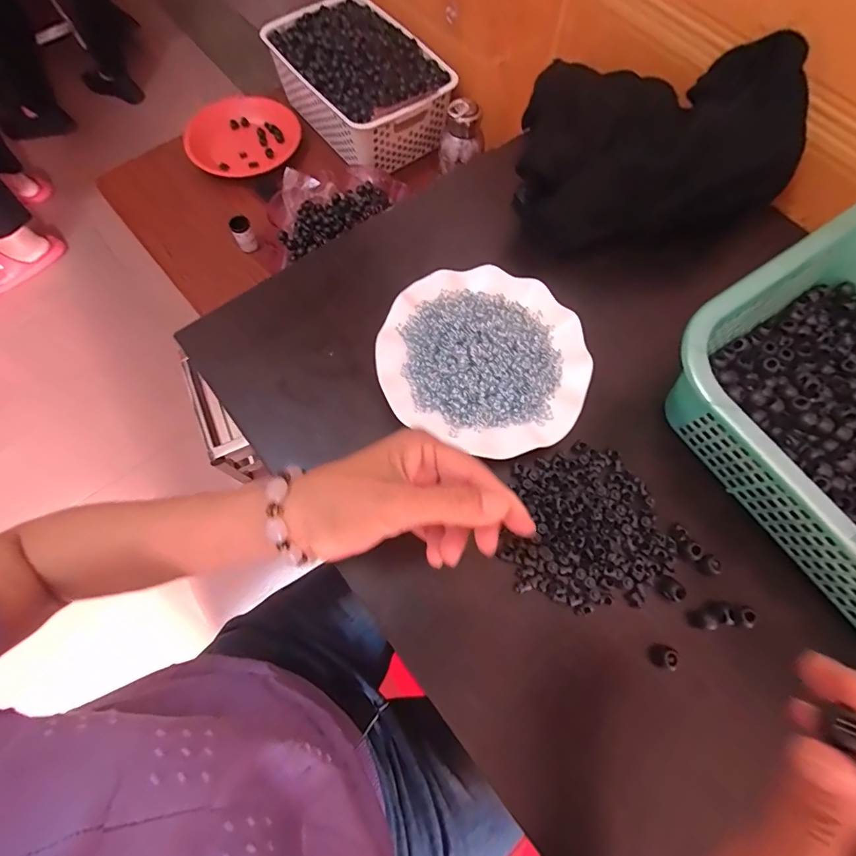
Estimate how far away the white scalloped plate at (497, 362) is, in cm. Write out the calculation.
Endpoints: (375, 362), (593, 362)
Physical size ≈ 19.7 cm
Size in the image = 593 - 375 = 218 px
Focal length ≈ 440 px
Depth = focal length * physical size / size in the image = 440 * 19.7 / 218 = 39.8 cm
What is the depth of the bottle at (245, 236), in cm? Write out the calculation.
Endpoints: (235, 215), (252, 253)
Physical size ≈ 6.5 cm
Size in the image = sqrt((252 - 235)^2 + (253 - 215)^2) = 42 px
Depth = focal length * physical size / size in the image = 440 * 6.5 / 42 = 68.1 cm
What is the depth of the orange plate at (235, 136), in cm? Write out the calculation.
Endpoints: (182, 138), (301, 138)
Physical size ≈ 21.9 cm
Size in the image = 301 - 182 = 119 px
Depth = focal length * physical size / size in the image = 440 * 21.9 / 119 = 81.0 cm
